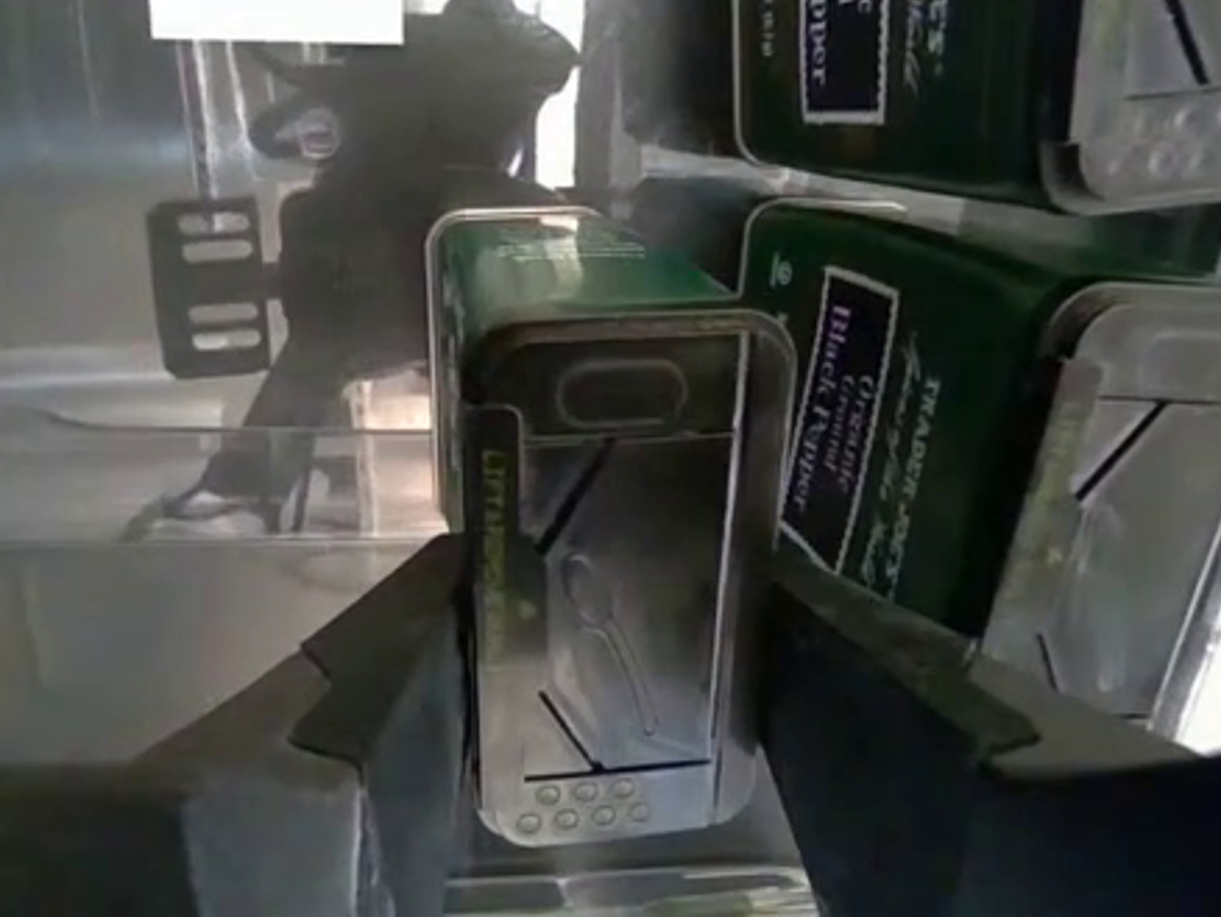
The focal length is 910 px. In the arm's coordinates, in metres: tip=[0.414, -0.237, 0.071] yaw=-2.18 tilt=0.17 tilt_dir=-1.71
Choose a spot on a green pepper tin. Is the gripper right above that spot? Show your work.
Green pepper tin: pixel (611, 569)
Spot straight below the gripper: (609, 574)
Error right in the picture ≈ -0.006 m
Error up in the picture ≈ 0.012 m
Picture right, in the arm's axes = (cos(yaw), sin(yaw)) = (cos(-2.18), sin(-2.18)) = (-0.572, -0.820)
Picture up, in the arm's axes = (-sin(yaw), cos(yaw)) = (0.820, -0.572)
Move = error right * picture right + error up * picture up = -0.006 * (-0.572, -0.820) + 0.012 * (0.820, -0.572) = (0.013, -0.002) m
New position = tip + move = (0.414, -0.237) + (0.013, -0.002) = (0.427, -0.239) m
Distance to move = sqrt(0.013^2 + (-0.002)^2) = 0.013 m
Lined up (within 0.02 m)? 0.013 < 0.02, so yes
